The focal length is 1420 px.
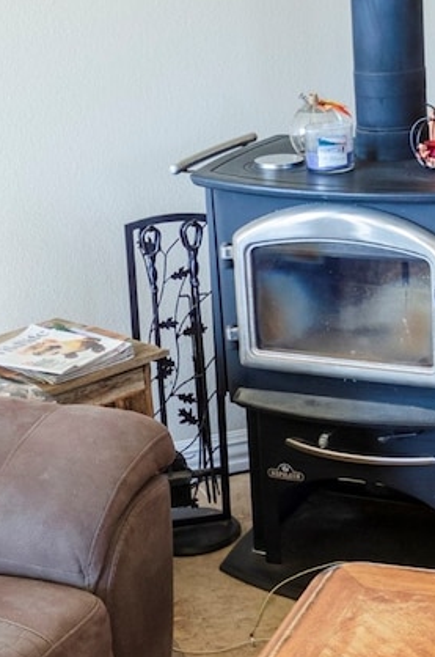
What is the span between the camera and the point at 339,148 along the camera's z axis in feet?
8.86

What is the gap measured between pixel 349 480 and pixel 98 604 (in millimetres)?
903

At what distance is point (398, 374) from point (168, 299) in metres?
0.88

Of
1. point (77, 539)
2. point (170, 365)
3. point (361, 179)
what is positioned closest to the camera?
point (77, 539)

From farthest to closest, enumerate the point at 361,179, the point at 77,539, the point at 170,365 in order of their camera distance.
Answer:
the point at 170,365 → the point at 361,179 → the point at 77,539

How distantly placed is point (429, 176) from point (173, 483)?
3.27 feet

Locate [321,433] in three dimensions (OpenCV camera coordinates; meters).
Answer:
(0.21, 0.21, 2.81)

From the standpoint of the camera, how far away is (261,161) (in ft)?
9.19

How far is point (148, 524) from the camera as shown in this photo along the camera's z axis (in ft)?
7.26

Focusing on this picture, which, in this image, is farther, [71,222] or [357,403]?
[71,222]

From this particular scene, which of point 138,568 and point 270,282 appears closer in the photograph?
point 138,568

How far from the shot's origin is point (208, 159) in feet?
9.60

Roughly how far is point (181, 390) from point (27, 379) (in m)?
0.80

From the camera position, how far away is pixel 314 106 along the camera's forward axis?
277cm

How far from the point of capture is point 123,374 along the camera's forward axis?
2835 millimetres

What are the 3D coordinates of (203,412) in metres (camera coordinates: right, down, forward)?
(-0.03, 0.18, 3.10)

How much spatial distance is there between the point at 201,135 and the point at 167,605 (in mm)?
1383

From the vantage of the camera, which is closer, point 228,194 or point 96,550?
point 96,550

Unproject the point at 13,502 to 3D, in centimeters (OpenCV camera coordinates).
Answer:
(-30, 26, 213)

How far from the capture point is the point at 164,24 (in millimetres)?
3270

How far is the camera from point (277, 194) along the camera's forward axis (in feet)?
8.72

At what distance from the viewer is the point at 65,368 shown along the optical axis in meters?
2.73

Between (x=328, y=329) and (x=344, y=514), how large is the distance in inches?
23.0
